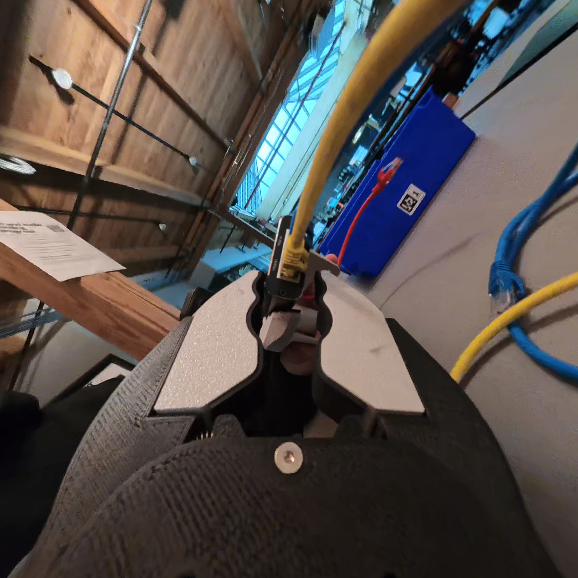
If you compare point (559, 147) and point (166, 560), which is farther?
point (559, 147)

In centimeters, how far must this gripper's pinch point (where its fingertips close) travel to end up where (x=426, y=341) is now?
14.3

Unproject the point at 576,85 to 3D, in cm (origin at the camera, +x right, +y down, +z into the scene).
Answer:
(26.7, -18.9, 22.5)

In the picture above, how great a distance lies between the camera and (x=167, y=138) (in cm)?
361.0

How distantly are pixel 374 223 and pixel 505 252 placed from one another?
0.238 metres

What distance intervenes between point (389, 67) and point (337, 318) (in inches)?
2.83

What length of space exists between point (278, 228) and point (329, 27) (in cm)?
615.8

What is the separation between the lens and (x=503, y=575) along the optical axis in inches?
1.45

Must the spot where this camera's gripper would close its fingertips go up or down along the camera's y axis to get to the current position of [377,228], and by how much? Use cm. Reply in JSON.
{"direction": "up", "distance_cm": 9.1}

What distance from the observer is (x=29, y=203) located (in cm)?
239.0

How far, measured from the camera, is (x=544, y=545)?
0.286ft

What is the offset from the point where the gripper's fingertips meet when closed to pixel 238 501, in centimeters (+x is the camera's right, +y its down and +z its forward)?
(-0.9, 4.7, -10.0)

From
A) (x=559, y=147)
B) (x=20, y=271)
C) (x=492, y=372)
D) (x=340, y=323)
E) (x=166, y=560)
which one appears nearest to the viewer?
(x=166, y=560)

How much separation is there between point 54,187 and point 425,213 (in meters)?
3.521

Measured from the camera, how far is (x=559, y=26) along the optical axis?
0.337 meters

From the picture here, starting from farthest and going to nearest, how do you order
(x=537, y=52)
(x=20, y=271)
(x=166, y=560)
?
(x=20, y=271), (x=537, y=52), (x=166, y=560)

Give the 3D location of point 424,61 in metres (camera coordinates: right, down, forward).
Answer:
(1.396, -2.347, 2.502)

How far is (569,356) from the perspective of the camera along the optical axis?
0.112m

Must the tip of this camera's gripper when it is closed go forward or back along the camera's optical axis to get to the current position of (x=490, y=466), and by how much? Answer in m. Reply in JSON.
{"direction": "back", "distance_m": 0.092}

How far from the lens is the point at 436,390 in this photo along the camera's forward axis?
0.221 ft

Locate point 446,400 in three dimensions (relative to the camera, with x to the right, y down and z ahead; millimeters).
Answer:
(42, 30, 65)

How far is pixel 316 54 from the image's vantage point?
4.538 meters

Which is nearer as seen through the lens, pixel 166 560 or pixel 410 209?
pixel 166 560

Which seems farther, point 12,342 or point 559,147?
point 12,342

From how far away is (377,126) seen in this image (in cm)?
489.9

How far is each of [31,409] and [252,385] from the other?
0.444 metres

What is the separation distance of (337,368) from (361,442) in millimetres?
23
